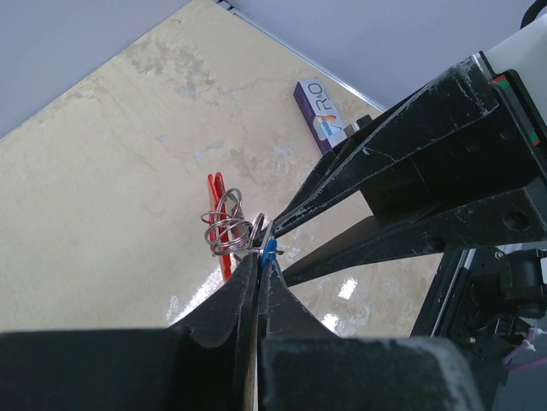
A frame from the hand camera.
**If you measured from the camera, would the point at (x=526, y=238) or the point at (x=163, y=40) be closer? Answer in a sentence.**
Of the two, the point at (x=526, y=238) and the point at (x=163, y=40), the one nearest the camera is the point at (x=526, y=238).

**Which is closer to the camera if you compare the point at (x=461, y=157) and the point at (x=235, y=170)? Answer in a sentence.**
Of the two, the point at (x=461, y=157) and the point at (x=235, y=170), the one nearest the camera is the point at (x=461, y=157).

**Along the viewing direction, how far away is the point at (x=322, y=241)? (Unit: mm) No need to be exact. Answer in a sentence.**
Looking through the camera, the point at (x=322, y=241) is about 557 millimetres away.

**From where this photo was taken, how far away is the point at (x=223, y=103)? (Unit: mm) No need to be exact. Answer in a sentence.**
In this image, the depth of the point at (x=223, y=103) is roughly 623 millimetres.

